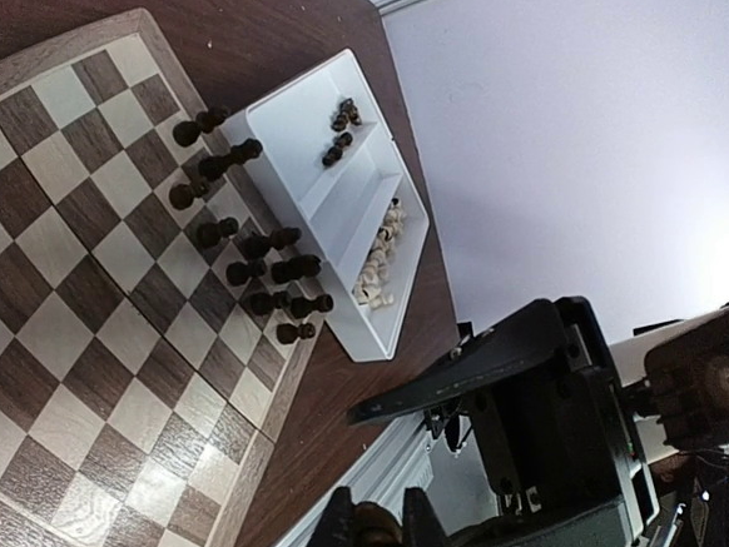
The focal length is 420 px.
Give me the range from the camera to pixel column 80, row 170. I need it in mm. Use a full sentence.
From where the picture was taken, pixel column 80, row 170 is about 183 millimetres away.
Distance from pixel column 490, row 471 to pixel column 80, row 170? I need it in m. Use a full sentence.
Pixel column 80, row 170 and pixel column 490, row 471 are 0.249 metres apart.
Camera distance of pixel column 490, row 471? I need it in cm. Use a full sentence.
Looking through the camera, pixel column 490, row 471 is about 16.7 centimetres away.
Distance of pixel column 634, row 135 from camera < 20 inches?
No.
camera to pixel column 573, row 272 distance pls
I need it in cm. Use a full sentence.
The estimated depth of pixel column 573, row 272 from the camera is 73.4 centimetres.
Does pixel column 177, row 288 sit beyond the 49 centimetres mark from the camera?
No.
